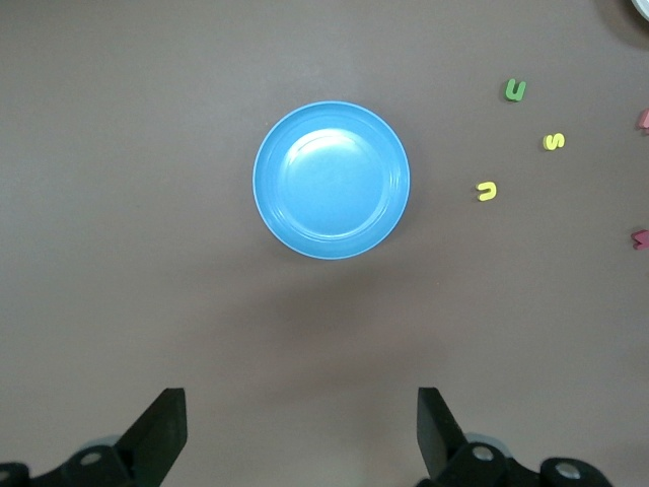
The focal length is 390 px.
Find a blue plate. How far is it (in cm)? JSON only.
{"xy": [332, 172], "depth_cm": 50.9}
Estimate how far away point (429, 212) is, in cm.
53.3
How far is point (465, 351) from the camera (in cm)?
58.3
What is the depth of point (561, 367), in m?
0.598
